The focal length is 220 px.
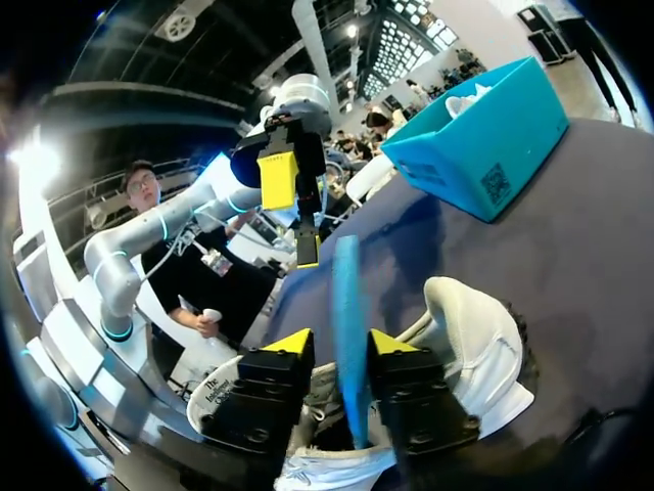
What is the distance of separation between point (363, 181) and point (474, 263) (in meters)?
1.379

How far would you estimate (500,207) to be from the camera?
9.04 inches

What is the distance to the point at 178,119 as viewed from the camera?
3443 millimetres

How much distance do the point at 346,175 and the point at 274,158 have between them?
3.356 meters

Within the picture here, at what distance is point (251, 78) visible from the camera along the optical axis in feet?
14.223

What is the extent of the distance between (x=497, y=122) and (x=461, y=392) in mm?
291

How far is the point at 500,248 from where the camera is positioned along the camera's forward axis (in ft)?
0.672

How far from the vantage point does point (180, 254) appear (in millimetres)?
741

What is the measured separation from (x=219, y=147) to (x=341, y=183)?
4919mm

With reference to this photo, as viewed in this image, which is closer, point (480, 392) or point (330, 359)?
point (480, 392)

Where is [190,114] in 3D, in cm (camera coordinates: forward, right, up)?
(370.9, -394.7, 359.6)

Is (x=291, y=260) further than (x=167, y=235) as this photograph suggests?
Yes

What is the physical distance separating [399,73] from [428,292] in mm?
8065

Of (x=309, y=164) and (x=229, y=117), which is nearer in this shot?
(x=309, y=164)

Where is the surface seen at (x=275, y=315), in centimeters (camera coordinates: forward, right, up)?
(70.8, -23.2, -22.5)

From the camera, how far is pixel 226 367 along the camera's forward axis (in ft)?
0.359

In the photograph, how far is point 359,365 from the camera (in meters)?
0.084

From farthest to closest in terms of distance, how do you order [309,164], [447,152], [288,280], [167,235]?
[288,280]
[167,235]
[309,164]
[447,152]

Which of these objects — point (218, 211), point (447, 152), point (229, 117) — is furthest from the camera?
point (229, 117)

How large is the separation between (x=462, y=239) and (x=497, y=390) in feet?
0.771

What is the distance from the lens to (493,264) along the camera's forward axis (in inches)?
7.91

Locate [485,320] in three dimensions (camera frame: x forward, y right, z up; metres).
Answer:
(0.079, 0.067, -0.032)

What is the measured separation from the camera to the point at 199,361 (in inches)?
82.14
